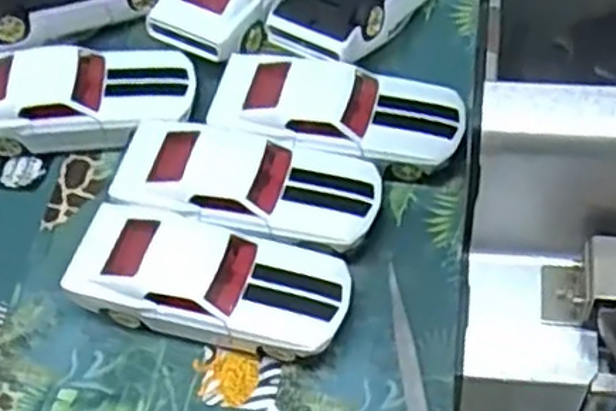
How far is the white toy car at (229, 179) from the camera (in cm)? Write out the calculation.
Edges: (124, 152), (379, 213)
Physical size ≈ 13.0 cm
Size in the image = sqrt((379 - 124)^2 + (213 - 152)^2) = 262 px
Focal length ≈ 840 px
Depth = focal length * physical size / size in the image = 840 * 13.0 / 262 = 41.7 cm
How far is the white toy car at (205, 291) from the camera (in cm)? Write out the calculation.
Edges: (76, 248), (344, 320)
Physical size ≈ 13.0 cm
Size in the image = sqrt((344 - 76)^2 + (320 - 248)^2) = 278 px
Depth = focal length * physical size / size in the image = 840 * 13.0 / 278 = 39.3 cm
